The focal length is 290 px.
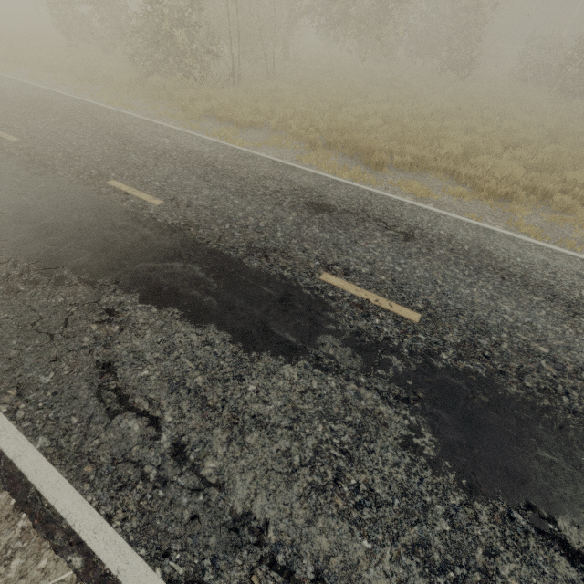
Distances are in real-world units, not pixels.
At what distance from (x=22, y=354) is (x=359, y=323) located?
13.0 ft

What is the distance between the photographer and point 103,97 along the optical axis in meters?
11.2

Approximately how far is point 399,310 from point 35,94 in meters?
14.2

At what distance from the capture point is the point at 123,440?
2.74 metres

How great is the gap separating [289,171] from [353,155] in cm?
254

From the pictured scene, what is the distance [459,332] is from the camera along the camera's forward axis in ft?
12.6

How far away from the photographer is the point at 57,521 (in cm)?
235

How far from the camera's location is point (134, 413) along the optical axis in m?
2.90

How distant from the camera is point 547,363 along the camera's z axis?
3596 millimetres

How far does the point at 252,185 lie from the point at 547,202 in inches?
299

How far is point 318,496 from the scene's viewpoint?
2510 mm

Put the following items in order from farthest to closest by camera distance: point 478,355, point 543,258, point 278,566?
point 543,258 → point 478,355 → point 278,566

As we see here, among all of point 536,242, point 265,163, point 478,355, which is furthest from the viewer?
point 265,163

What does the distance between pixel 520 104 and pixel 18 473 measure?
2181 cm

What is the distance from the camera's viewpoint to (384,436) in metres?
2.87

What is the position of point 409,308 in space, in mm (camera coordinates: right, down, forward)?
(1641, 236, 4086)

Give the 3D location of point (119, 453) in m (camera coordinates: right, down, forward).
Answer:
(-1.57, 1.47, 2.67)

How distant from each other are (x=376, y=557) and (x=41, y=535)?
105 inches

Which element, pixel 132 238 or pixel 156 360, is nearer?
pixel 156 360

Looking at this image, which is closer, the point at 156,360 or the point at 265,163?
the point at 156,360

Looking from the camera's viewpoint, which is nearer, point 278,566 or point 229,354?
point 278,566

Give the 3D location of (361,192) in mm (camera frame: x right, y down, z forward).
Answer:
(1617, -2294, 6766)

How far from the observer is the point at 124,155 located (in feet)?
23.1
